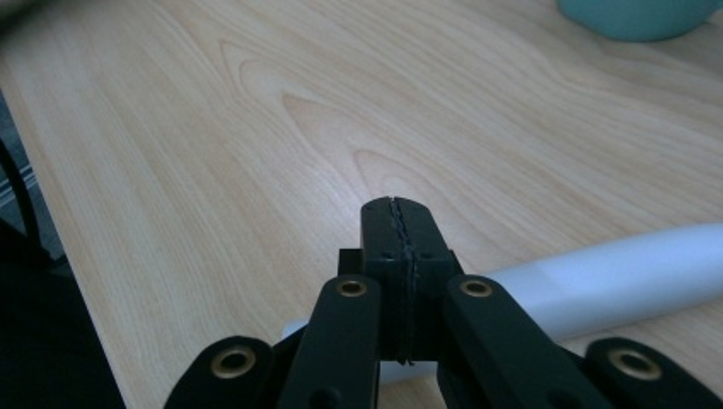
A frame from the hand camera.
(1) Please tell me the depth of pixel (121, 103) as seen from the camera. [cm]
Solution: 21.6 cm
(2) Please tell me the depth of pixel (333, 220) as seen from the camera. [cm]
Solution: 15.6 cm
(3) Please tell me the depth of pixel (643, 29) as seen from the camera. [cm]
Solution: 16.6 cm
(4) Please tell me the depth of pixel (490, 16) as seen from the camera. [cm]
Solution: 19.8 cm
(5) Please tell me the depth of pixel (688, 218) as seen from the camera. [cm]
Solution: 13.2 cm
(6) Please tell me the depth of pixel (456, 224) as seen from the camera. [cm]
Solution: 14.6 cm
